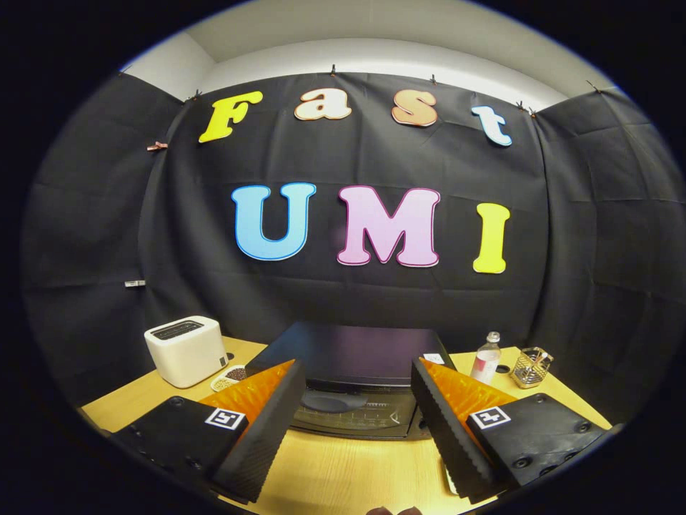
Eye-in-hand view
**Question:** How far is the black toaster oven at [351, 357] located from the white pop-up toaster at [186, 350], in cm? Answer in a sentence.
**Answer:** Taking depth into account, the black toaster oven at [351, 357] and the white pop-up toaster at [186, 350] are 38.9 centimetres apart.

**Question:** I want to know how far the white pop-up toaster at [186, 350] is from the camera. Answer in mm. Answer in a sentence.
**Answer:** From the lens, the white pop-up toaster at [186, 350] is about 412 millimetres away.

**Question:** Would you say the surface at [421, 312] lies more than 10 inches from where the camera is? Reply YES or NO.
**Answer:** YES.

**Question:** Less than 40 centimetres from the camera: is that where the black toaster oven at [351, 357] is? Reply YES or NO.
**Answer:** YES.

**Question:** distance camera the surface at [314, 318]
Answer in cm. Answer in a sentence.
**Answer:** Seen from the camera, the surface at [314, 318] lies at a depth of 79.4 centimetres.

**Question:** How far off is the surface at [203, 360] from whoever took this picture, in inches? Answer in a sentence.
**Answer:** The distance between the lens and the surface at [203, 360] is 17.9 inches.

